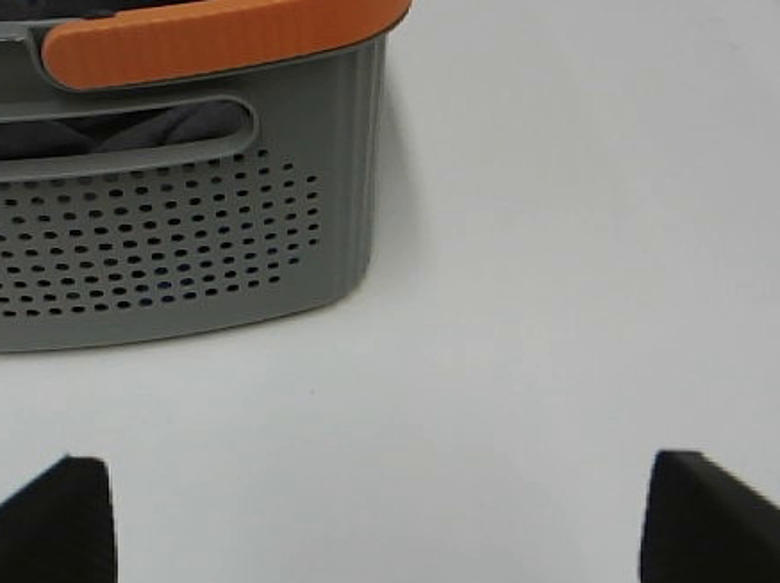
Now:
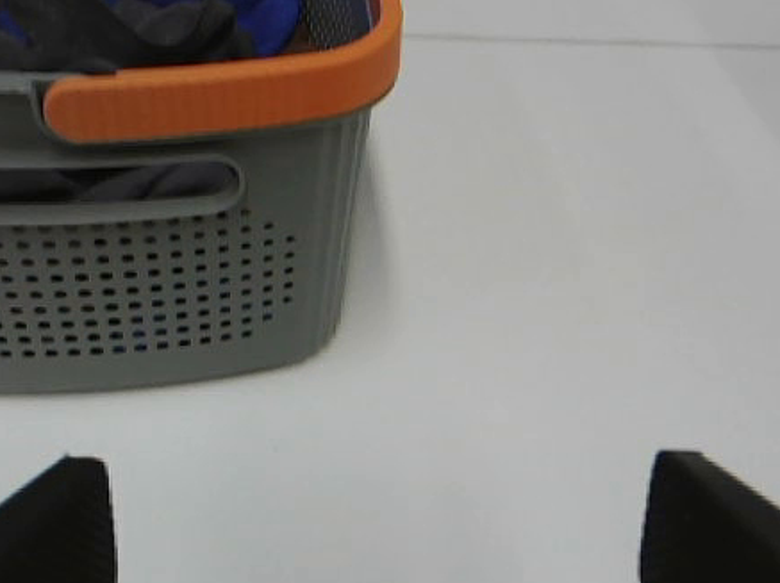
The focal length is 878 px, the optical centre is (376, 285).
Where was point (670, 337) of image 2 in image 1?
[711, 261]
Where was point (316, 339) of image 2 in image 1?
[346, 281]
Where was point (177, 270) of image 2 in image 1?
[197, 217]
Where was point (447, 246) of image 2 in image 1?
[474, 182]
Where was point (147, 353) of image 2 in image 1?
[175, 304]
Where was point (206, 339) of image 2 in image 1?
[233, 287]
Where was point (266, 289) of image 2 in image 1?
[291, 232]
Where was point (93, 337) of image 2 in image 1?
[119, 291]
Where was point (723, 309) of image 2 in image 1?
[766, 229]
